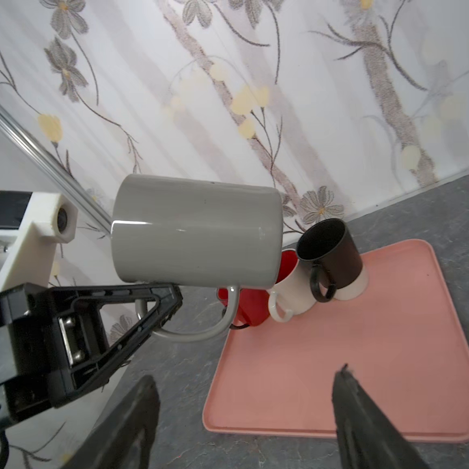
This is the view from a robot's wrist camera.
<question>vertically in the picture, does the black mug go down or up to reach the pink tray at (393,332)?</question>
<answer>Down</answer>
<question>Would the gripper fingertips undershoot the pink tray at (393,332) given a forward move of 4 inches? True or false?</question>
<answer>True</answer>
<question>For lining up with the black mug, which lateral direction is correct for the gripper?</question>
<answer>Right</answer>
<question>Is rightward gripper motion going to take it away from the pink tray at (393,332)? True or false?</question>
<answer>False</answer>
